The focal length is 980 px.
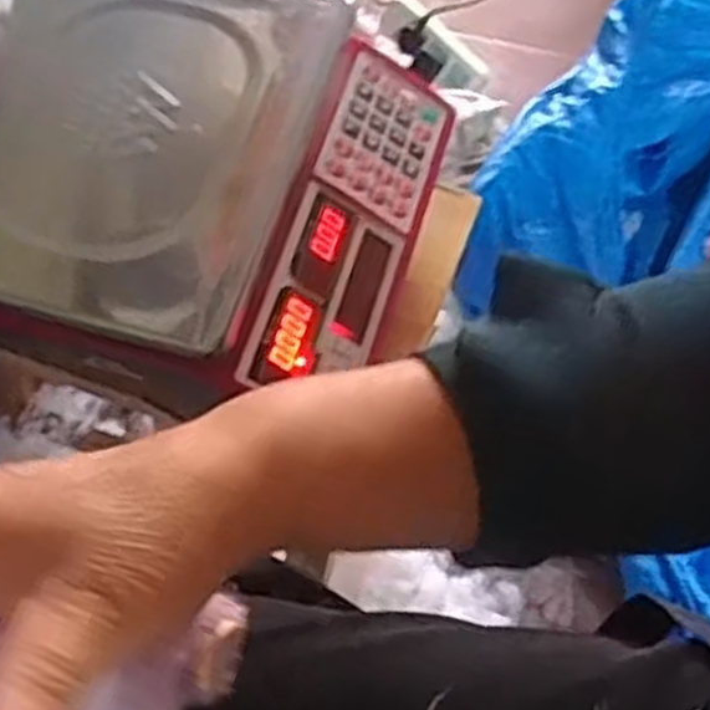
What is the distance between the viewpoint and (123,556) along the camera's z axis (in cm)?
23.8

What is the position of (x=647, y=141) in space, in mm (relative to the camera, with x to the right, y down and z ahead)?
(352, -256, 1297)

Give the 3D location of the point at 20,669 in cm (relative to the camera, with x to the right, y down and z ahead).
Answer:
(-7.4, 6.9, 20.4)

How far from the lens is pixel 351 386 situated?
30.2 cm

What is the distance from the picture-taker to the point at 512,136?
127.8 cm

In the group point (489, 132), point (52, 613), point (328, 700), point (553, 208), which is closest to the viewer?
point (52, 613)

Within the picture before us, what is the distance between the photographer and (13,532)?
0.235m

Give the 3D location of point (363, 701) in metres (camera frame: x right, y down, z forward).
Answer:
(0.004, 0.159, 0.438)

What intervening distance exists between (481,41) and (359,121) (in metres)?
0.847

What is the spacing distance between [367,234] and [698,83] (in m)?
0.819

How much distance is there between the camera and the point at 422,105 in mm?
731

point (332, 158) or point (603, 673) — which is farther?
point (332, 158)

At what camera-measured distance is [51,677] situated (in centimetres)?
20.7

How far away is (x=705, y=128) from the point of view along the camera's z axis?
1.314 meters

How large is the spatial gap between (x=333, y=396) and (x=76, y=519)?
3.53 inches

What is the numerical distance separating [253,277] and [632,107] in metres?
0.832

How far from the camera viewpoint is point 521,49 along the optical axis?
58.74 inches

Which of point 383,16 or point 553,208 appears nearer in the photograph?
point 553,208

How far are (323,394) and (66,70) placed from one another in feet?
1.546

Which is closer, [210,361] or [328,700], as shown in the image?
[328,700]

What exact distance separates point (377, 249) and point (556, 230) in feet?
1.711

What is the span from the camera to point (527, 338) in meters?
0.314

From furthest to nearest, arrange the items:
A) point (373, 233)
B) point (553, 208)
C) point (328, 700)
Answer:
point (553, 208) > point (373, 233) > point (328, 700)
